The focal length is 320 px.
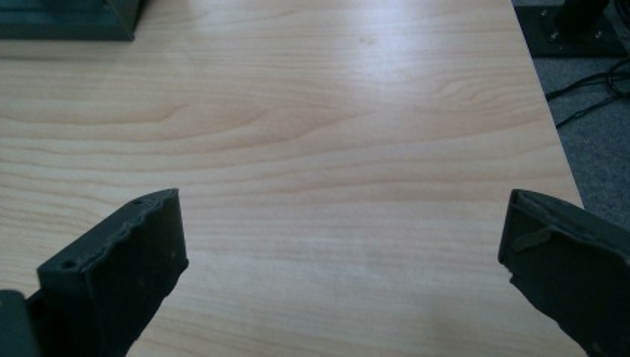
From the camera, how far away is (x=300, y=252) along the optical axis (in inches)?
5.34

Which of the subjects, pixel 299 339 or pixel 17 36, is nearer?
pixel 299 339

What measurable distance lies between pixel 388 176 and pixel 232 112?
3.71 inches

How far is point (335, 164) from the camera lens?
158 mm

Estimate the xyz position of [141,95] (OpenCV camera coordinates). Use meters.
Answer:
(-0.106, -0.050, 0.197)

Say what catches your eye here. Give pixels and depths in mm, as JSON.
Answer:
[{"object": "basket", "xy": [66, 23], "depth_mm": 226}]

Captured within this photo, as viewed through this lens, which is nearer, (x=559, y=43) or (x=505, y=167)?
(x=505, y=167)

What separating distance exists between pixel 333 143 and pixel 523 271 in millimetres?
104

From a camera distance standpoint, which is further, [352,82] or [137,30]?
[137,30]

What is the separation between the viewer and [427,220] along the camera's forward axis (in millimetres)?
139

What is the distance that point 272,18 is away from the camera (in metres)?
0.229

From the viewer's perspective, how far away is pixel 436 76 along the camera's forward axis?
18.5cm

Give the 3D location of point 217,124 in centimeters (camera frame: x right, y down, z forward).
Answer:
(-5.3, -3.0, 17.9)

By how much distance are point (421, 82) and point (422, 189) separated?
71mm

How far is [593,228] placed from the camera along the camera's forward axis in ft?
0.214

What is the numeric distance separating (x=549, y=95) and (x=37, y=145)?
1.351 meters

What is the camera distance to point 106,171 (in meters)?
0.167

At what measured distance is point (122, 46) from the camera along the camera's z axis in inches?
8.91
